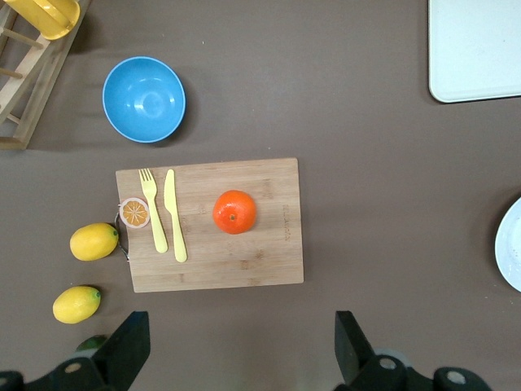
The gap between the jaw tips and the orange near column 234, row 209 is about thirty-six centimetres.
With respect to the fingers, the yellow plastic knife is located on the left.
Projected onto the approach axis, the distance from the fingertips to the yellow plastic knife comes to forty-one centimetres.
